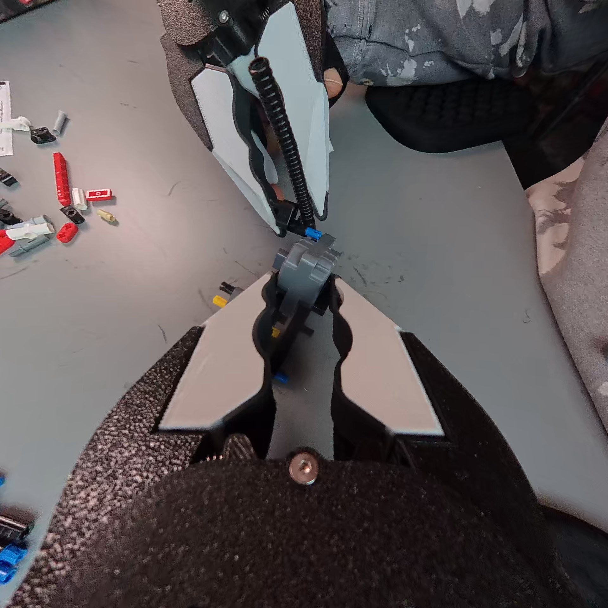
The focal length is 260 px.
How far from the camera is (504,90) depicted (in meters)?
0.277

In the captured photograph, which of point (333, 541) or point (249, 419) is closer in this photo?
point (333, 541)

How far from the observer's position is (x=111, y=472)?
0.054 meters

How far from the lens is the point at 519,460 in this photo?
0.151 m

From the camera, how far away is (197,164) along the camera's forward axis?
0.224 m

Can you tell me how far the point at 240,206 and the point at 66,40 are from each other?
0.987 feet

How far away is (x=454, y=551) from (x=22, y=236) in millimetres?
272

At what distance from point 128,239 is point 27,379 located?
0.342 ft

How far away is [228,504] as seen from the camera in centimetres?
4.7

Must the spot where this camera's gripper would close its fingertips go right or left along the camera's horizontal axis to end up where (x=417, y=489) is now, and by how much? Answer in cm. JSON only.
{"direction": "right", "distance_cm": 2.2}

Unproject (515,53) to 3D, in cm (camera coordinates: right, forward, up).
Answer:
(20.6, 24.9, 24.5)

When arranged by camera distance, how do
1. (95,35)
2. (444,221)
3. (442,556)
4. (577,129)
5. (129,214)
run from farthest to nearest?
1. (577,129)
2. (95,35)
3. (444,221)
4. (129,214)
5. (442,556)

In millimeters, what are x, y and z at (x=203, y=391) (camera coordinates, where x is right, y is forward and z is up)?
(-28, 72, -25)

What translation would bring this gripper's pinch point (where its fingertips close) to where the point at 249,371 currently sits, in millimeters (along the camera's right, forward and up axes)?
(-17, -75, -35)

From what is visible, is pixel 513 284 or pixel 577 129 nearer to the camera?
pixel 513 284

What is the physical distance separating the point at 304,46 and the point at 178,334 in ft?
0.565

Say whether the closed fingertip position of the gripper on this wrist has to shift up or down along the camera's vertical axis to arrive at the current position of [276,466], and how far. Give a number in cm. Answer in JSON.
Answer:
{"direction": "down", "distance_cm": 4.8}

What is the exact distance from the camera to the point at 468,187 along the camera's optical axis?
0.789 ft

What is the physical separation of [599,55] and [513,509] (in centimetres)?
39.0

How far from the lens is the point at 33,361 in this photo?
150mm

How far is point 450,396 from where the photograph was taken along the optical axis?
0.071 metres

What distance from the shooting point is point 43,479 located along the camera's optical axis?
12.9 centimetres

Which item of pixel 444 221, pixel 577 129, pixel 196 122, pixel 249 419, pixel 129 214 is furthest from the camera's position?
pixel 577 129

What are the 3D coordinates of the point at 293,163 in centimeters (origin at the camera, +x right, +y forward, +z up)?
(-0.5, 11.3, 6.3)

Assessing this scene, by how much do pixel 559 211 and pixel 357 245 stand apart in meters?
0.184

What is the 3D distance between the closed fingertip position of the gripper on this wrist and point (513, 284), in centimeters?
17.2

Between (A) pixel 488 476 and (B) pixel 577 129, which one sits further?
(B) pixel 577 129
